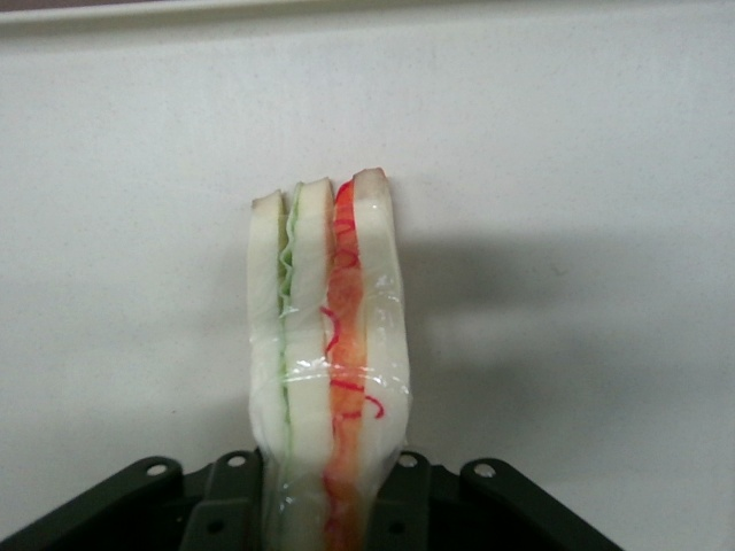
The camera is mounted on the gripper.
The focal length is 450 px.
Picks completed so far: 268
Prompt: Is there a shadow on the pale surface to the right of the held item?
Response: Yes, a soft grey shadow falls on the surface to its right.

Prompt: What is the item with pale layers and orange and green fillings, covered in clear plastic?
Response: It is a wrapped sandwich.

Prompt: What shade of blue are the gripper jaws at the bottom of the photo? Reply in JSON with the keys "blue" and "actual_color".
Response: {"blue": false, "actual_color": "black"}

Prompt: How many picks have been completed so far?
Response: 268 picks

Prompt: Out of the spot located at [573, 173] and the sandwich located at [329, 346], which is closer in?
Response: the sandwich

